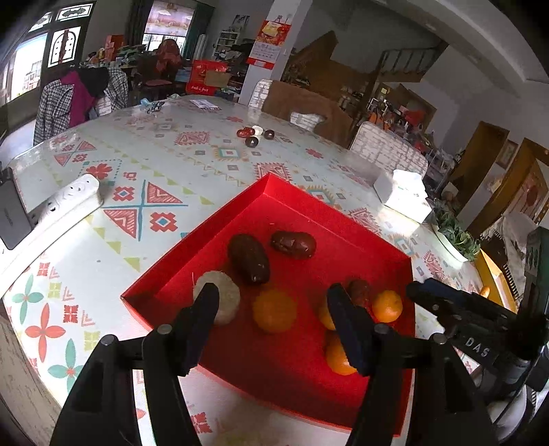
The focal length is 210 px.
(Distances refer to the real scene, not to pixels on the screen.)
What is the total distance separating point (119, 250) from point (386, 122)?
9.984ft

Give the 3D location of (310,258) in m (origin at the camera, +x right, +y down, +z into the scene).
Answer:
(0.042, 0.031, 0.235)

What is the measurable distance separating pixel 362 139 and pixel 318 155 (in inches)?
18.69

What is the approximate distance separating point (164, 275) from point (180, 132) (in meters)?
0.352

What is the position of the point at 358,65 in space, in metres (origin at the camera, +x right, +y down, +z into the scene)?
(1.706, -3.346, 3.003)

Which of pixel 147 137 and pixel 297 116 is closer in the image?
pixel 147 137

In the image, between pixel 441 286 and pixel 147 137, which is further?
pixel 147 137

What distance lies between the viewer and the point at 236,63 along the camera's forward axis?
2.022m

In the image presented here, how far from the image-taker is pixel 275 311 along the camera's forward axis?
14.4cm

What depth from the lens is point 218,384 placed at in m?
0.120

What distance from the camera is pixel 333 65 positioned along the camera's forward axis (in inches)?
115.14

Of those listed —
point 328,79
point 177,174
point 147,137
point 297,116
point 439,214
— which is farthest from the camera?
point 328,79

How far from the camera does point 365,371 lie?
0.194 feet

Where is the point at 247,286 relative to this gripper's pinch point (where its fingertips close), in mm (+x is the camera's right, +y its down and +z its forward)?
(-23, 15, 54)

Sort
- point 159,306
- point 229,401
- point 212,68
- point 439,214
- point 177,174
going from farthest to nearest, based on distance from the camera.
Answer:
point 212,68
point 439,214
point 177,174
point 159,306
point 229,401

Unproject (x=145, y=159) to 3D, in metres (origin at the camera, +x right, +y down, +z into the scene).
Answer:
(-0.204, -0.116, 0.279)

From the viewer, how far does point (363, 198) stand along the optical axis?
1.356ft

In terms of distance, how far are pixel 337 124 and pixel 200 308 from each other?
94.0cm

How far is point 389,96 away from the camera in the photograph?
219.6 centimetres

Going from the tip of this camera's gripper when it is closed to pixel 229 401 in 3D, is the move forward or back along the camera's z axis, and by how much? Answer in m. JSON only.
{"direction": "back", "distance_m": 0.018}

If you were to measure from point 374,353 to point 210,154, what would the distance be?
1.194ft

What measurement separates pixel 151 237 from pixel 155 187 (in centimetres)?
8.9

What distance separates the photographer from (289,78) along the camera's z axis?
293.6 cm

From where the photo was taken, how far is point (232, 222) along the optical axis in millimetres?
236

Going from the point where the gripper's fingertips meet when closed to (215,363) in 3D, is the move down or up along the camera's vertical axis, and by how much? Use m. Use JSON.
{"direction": "down", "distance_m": 0.061}

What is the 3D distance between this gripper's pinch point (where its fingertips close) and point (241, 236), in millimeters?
72

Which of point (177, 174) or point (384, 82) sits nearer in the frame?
point (177, 174)
